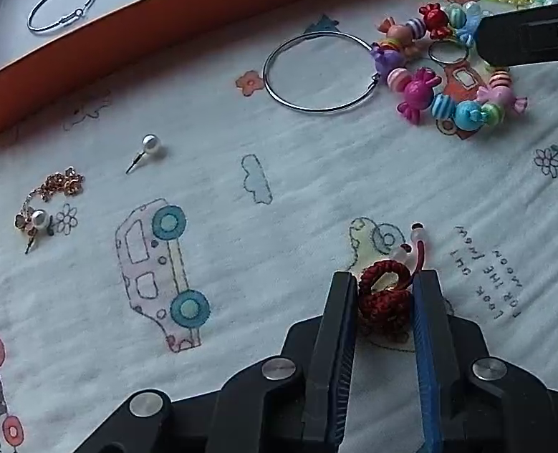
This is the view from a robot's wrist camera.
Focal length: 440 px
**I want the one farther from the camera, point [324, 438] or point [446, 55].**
point [446, 55]

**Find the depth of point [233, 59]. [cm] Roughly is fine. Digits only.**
18

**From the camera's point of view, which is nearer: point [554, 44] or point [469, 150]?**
point [554, 44]

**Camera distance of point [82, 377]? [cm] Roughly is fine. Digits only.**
13

